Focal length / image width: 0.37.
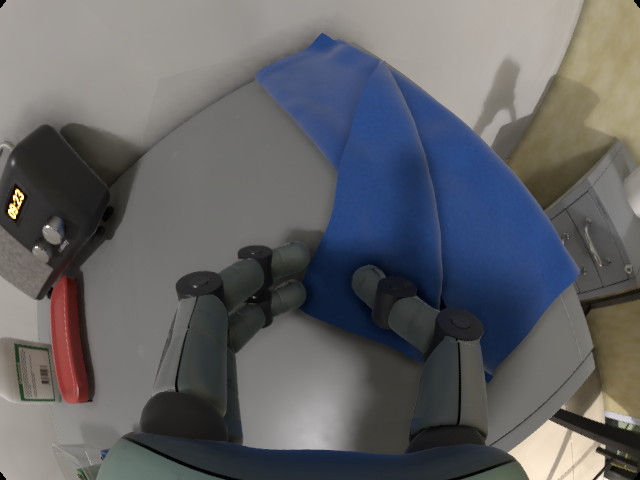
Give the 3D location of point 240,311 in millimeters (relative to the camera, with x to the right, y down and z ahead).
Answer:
(-35, 31, 97)

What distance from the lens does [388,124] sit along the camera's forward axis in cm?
13.5

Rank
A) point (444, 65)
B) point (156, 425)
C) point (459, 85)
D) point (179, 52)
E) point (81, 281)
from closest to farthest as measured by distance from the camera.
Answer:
point (156, 425) < point (179, 52) < point (81, 281) < point (444, 65) < point (459, 85)

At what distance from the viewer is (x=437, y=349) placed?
0.066 m

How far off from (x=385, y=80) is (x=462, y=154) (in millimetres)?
73

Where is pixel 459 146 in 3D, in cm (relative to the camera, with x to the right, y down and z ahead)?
(9.3, -6.3, 13.2)

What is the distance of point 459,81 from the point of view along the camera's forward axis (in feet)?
1.161

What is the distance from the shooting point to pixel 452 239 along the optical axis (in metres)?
0.122

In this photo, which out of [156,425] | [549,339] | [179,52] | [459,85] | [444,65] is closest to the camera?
[156,425]

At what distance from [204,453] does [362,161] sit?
0.468ft

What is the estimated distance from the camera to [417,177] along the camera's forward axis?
4.82 inches

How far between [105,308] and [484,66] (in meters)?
0.749

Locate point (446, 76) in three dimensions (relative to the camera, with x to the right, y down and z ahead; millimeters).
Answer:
(242, -313, 335)

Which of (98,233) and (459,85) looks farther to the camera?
(459,85)

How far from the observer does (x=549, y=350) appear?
91mm

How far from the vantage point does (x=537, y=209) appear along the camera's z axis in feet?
0.347

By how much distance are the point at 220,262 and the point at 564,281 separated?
0.232 m

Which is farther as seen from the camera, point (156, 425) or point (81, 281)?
point (81, 281)

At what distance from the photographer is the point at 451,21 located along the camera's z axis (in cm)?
22.2

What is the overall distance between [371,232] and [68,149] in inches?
12.68

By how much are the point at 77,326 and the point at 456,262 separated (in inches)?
15.18

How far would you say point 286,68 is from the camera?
20.2 cm

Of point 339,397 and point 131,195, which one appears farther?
point 131,195
